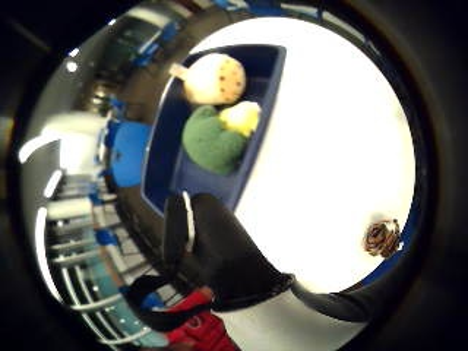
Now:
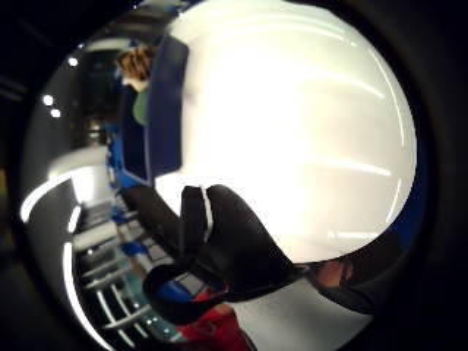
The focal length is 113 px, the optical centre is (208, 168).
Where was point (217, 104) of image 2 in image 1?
[290, 185]
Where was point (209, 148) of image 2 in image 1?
[265, 217]
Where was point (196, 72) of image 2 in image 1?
[281, 133]
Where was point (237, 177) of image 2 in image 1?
[277, 245]
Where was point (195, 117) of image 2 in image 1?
[262, 183]
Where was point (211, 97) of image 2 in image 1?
[288, 174]
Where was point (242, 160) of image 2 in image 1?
[288, 236]
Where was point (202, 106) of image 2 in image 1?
[275, 177]
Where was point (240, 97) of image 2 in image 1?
[311, 190]
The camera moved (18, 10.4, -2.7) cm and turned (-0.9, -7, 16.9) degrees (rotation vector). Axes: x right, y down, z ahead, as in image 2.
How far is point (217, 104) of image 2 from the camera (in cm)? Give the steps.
In image 1: (290, 185)
Lens distortion: too large to triangulate
Depth ~ 20.6 cm
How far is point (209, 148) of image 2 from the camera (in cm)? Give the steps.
In image 1: (265, 217)
Lens distortion: too large to triangulate
Depth ~ 23.5 cm
